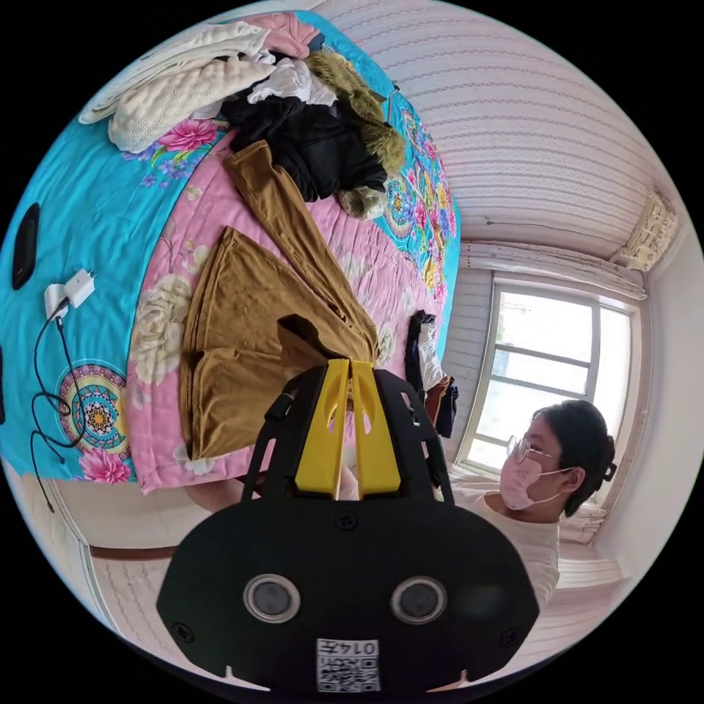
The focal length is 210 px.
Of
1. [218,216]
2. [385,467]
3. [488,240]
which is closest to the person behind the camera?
[385,467]

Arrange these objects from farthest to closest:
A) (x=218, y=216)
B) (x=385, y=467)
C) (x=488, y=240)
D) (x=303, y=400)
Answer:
(x=488, y=240), (x=218, y=216), (x=303, y=400), (x=385, y=467)

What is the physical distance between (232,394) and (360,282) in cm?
47.8

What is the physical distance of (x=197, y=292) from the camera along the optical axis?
0.924 feet

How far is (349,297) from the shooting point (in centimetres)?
58.4

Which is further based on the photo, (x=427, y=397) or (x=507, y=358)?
(x=507, y=358)

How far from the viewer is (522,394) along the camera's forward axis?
166.3 cm

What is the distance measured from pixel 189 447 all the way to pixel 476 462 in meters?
2.472

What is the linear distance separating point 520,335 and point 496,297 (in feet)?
1.600

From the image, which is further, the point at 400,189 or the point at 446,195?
the point at 446,195

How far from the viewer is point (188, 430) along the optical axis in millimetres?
287

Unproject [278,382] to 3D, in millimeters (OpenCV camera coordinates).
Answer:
(-170, 54, 435)

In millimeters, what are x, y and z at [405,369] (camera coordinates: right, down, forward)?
(257, 62, 1025)

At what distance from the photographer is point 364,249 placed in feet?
1.974

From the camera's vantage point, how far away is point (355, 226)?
549 millimetres

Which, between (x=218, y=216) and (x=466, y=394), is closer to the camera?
(x=218, y=216)

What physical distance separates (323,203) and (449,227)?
1.239m

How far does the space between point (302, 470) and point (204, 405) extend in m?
0.359

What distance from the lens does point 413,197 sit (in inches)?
30.71

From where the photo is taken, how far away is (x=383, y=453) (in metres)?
0.071

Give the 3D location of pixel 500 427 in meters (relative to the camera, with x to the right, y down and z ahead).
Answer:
(1.508, 0.719, 1.751)

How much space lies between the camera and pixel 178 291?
25.7 centimetres

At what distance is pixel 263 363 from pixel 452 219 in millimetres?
1718
